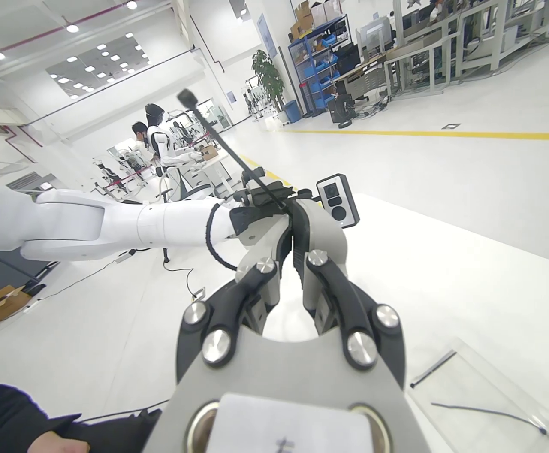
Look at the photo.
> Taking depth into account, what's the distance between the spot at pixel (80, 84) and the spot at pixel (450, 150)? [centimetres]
741.9 centimetres.
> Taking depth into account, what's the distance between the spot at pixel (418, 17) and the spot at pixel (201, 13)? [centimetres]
503.9 centimetres.
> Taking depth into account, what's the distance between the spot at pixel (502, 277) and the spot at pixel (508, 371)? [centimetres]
14.5 centimetres.
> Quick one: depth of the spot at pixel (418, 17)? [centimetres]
313.6 centimetres.
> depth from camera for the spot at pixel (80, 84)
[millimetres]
4499 millimetres.
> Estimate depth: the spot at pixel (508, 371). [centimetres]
24.0 centimetres.
